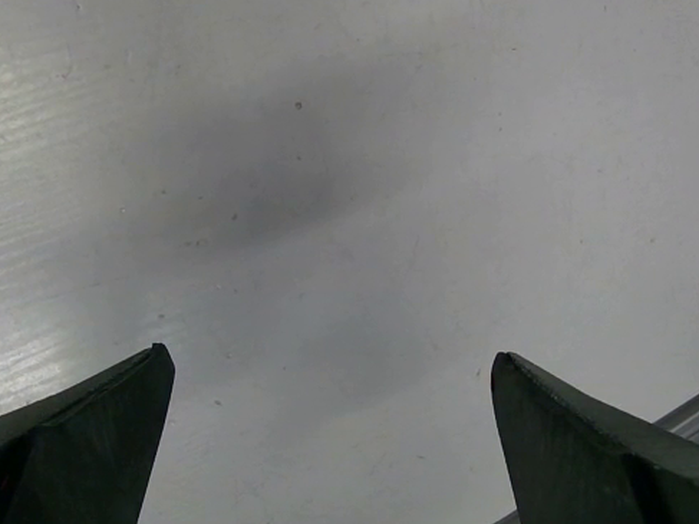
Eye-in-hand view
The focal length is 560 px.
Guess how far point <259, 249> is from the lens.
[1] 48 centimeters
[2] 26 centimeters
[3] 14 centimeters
2
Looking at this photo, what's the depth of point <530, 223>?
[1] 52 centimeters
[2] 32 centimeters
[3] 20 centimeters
2
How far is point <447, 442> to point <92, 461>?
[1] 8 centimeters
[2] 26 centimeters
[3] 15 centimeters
2
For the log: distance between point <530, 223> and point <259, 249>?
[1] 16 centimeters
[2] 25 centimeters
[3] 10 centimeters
1
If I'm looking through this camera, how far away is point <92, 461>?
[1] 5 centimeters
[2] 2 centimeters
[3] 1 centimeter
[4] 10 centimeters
4
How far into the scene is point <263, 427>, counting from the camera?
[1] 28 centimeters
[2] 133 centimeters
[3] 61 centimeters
1
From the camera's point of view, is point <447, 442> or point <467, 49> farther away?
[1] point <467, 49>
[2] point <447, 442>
2
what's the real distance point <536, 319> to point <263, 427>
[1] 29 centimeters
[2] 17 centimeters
2
